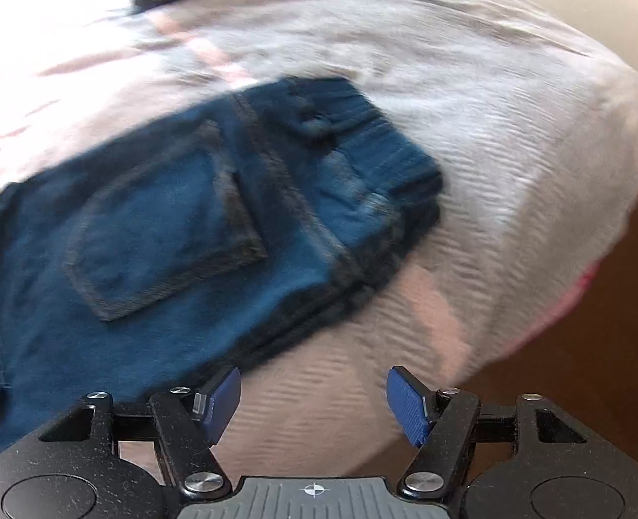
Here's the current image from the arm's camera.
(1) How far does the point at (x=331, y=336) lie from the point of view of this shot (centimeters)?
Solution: Close to 20.9 cm.
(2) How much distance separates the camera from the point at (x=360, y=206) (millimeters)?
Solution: Close to 239 mm.
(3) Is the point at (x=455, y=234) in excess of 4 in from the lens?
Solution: yes
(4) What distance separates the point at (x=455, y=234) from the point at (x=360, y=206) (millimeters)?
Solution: About 63 mm, straight-line.
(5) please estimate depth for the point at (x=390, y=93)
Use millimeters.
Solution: It's 302 mm away.
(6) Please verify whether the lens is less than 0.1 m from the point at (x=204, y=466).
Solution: yes
